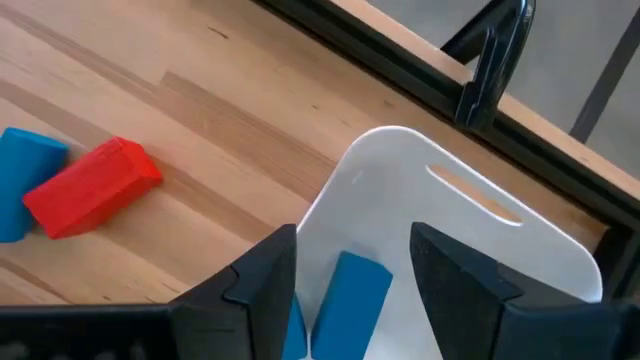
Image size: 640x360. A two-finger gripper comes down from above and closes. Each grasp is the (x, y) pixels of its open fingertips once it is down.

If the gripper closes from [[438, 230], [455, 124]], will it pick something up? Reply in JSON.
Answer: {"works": true}

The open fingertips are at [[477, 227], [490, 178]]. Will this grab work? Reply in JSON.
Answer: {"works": true}

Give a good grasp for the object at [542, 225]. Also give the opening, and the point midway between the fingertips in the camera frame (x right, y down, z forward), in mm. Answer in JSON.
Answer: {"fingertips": [[443, 208], [457, 152]], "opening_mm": 32, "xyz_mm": [69, 0, 181]}

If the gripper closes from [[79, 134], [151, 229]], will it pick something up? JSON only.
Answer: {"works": true}

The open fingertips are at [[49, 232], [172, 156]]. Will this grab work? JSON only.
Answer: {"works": true}

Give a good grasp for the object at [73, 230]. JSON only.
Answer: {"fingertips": [[83, 153], [132, 221]]}

